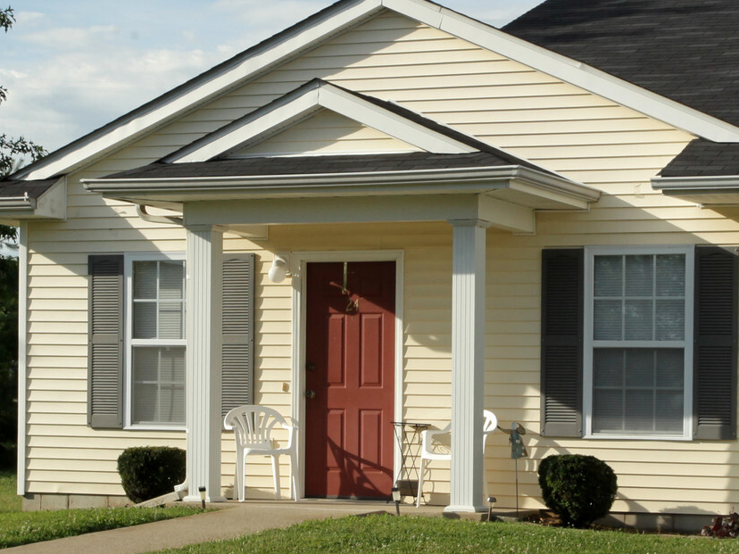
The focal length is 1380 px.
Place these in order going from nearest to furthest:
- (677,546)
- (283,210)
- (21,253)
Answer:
1. (677,546)
2. (283,210)
3. (21,253)

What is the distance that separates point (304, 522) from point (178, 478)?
2755 mm

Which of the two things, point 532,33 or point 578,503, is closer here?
point 578,503

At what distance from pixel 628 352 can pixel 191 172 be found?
13.7 feet

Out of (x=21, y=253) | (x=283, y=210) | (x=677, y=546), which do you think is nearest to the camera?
(x=677, y=546)

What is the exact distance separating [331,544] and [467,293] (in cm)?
271

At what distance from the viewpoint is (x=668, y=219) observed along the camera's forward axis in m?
12.1

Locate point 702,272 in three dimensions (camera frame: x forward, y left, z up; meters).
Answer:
(11.92, -2.89, 0.04)

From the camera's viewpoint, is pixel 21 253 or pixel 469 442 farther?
pixel 21 253

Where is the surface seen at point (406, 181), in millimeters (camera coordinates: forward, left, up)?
(11320, -304, 783)

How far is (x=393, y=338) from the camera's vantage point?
13.1 meters

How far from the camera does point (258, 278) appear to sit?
1348cm

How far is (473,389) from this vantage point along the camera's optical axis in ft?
37.6

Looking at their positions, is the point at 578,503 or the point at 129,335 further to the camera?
the point at 129,335

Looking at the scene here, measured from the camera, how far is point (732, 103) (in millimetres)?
12677

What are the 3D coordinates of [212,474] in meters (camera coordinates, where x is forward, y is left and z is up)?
(12.39, 1.39, -1.76)

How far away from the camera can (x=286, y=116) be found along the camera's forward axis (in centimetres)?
1242

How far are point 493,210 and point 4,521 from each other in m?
4.91

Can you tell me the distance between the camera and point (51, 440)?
563 inches

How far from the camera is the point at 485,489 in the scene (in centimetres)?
1254

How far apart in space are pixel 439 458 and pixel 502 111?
3.27 meters

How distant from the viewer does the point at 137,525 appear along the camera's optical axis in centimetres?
1128

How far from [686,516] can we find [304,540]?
3869mm
